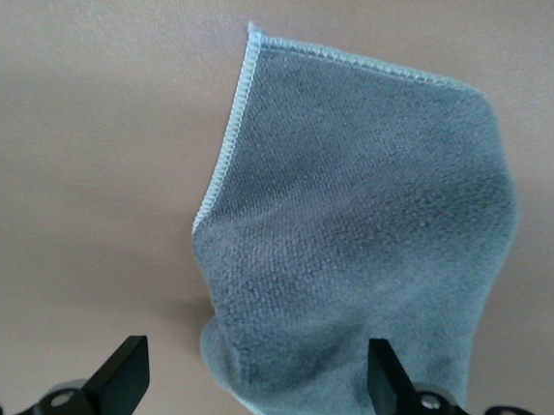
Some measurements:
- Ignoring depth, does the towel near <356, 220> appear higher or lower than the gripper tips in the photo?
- higher
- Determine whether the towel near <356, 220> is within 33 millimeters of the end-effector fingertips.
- no
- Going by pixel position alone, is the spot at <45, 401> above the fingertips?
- no
